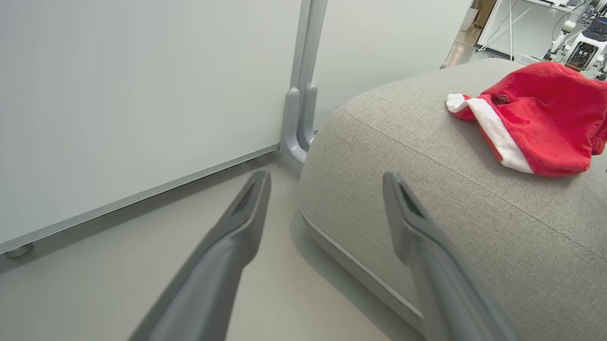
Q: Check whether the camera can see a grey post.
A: Yes.
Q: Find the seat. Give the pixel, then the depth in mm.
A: (x=466, y=225), 318 millimeters
